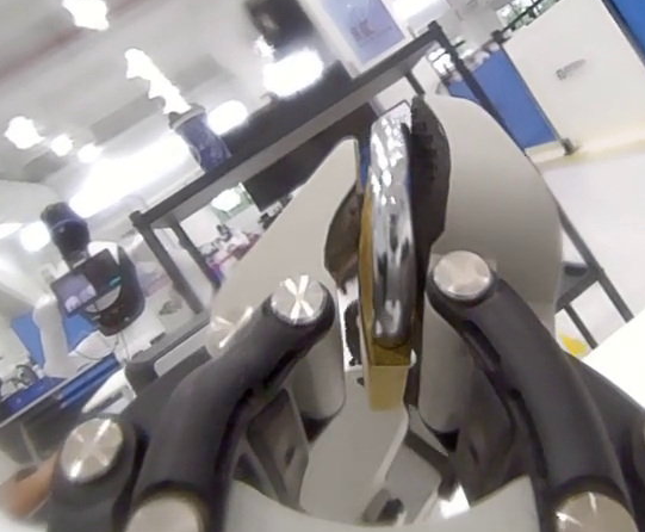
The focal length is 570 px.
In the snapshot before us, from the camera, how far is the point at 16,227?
7.76 m

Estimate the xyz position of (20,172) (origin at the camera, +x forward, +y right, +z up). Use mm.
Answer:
(7627, -3789, 1204)

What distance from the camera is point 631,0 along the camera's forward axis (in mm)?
2436

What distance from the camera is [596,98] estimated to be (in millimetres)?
3095

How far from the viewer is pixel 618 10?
253.9 cm

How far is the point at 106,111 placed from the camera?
23.641 ft

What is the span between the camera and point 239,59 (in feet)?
21.56

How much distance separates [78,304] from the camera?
224.2 centimetres

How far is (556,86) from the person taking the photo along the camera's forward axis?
3352 millimetres

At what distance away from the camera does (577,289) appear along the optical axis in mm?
1219
